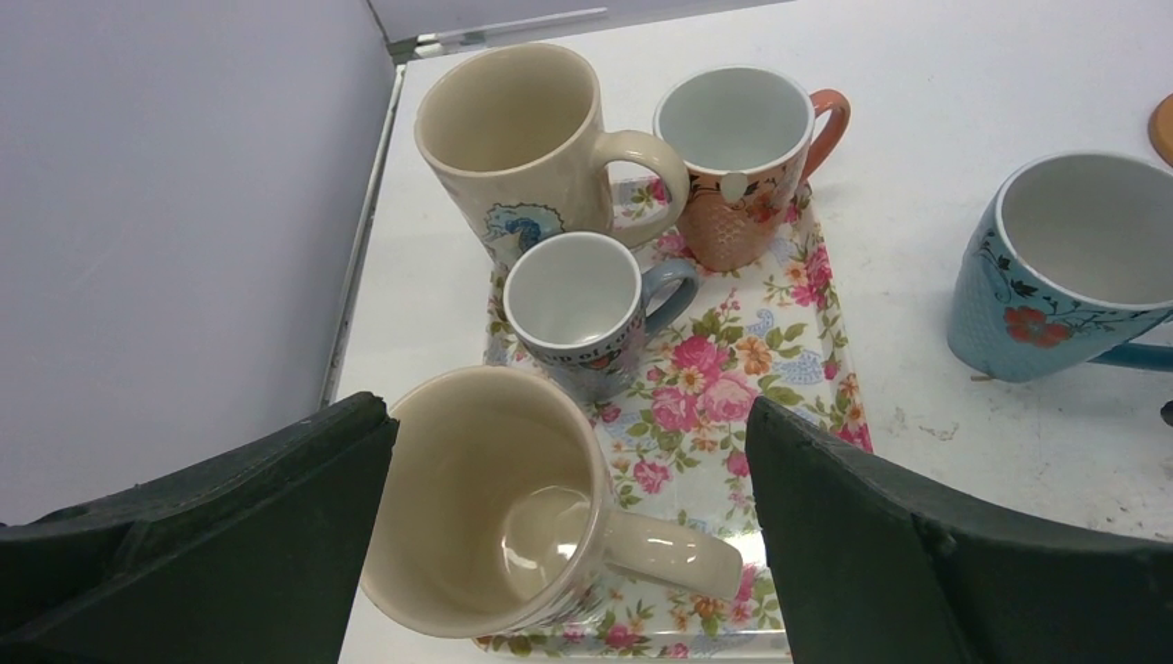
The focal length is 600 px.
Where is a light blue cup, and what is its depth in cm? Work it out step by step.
Pixel: (1057, 210)
Opposite edges: (1060, 155), (1060, 370)
Apparent size = 370 − 155 = 215 px
True size ≈ 9.9 cm
Depth = focal length × true size / apparent size = 600 × 9.9 / 215 = 27.6 cm
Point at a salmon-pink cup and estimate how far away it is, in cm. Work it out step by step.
Pixel: (735, 116)
Opposite edges: (680, 231), (779, 74)
Apparent size = √((779 − 680)² + (231 − 74)²) = 186 px
True size ≈ 9.7 cm
Depth = focal length × true size / apparent size = 600 × 9.7 / 186 = 31.3 cm
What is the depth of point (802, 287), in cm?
37.1
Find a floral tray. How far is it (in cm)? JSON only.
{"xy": [755, 342], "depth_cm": 35.9}
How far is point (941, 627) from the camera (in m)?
0.065
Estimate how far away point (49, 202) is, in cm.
26.5
